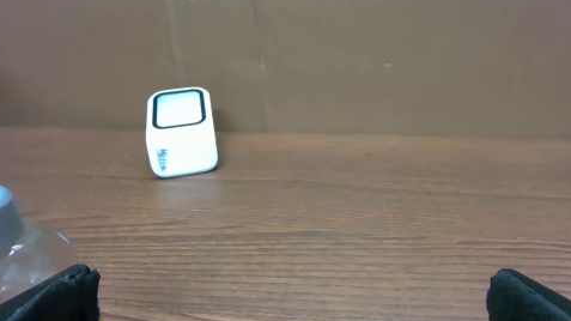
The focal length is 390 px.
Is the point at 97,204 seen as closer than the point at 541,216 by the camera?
No

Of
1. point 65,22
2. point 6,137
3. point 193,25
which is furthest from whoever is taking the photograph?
point 6,137

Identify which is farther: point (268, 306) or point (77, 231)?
point (77, 231)

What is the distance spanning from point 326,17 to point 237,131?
242 millimetres

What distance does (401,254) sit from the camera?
37.1 cm

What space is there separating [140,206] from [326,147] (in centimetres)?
27.2

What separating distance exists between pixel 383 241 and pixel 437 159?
19.8 cm

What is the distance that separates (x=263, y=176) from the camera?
20.60 inches

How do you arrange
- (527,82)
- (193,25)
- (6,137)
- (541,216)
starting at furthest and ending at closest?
(6,137)
(193,25)
(527,82)
(541,216)

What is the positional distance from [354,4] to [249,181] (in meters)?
0.292

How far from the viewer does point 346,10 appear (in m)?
0.549

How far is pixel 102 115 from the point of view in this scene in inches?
28.56

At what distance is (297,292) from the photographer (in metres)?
0.340

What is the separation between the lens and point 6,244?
0.652 feet

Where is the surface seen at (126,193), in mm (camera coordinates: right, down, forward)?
(-204, 42, 510)

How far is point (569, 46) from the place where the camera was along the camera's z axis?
19.93 inches

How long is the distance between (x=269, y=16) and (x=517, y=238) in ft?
1.435

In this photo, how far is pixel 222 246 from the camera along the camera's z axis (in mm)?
402

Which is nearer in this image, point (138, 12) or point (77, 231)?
point (77, 231)

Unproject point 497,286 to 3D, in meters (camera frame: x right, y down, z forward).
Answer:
(0.050, 0.030, 0.090)

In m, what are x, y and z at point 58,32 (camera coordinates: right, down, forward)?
(-0.388, -0.218, 0.668)

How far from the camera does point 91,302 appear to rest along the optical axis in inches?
3.78

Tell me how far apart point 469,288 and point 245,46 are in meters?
0.456
